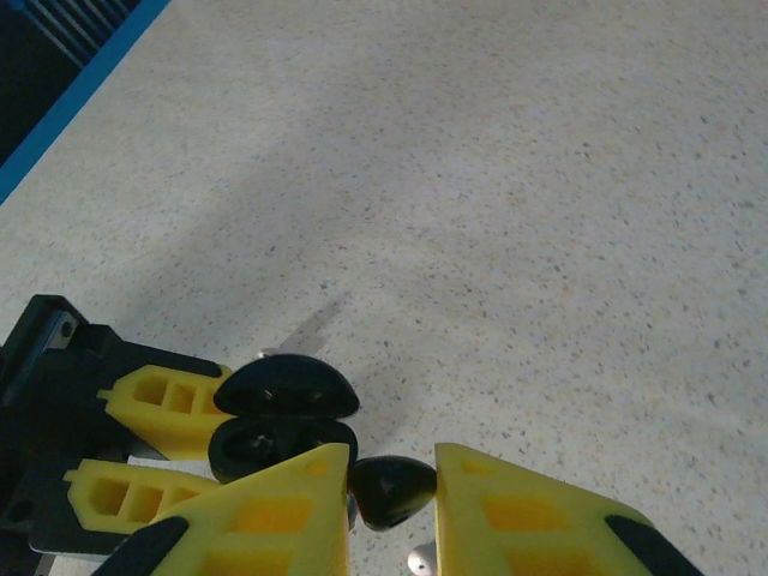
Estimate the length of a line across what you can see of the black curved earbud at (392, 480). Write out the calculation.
Actual size ≈ 1.3 cm
Edges: (381, 456), (409, 517)
Apparent size = √((409 - 381)² + (517 - 456)²) = 67 px
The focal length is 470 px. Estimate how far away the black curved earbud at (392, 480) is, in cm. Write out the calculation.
Distance from the camera = focal length × actual size / apparent size = 470 × 1.3 / 67 = 9.1 cm
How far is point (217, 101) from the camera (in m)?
0.509
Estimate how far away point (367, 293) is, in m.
0.344
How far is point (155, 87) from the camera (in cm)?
56.3
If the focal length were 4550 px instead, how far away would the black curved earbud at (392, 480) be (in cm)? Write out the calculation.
Distance from the camera = focal length × actual size / apparent size = 4550 × 1.3 / 67 = 88.3 cm
